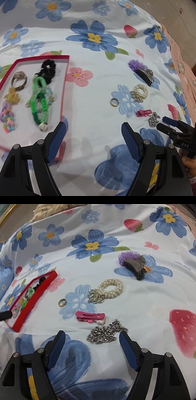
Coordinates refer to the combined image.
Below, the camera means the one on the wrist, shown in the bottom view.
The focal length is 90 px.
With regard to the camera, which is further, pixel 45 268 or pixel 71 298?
pixel 45 268

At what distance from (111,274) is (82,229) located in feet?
1.356

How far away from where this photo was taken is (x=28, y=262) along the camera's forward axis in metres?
0.531

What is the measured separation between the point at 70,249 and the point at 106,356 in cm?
55.8

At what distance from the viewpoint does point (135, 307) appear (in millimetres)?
167

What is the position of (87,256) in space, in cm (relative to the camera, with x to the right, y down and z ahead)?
(-4.5, -19.8, 37.4)

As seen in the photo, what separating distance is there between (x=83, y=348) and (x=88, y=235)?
1.837ft

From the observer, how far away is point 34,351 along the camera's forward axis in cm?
12.5

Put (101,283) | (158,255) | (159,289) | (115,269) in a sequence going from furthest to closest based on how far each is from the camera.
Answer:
(158,255) → (115,269) → (101,283) → (159,289)

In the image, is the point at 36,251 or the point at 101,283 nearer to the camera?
the point at 101,283

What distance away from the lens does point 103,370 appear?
0.096 m

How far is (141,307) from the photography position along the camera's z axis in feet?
0.535

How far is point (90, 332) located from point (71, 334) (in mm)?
35

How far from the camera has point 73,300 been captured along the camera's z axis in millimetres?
225

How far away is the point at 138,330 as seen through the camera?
133 millimetres

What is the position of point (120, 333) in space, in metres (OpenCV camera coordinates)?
(0.030, 0.041, 0.114)

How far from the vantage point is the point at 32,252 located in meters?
0.478
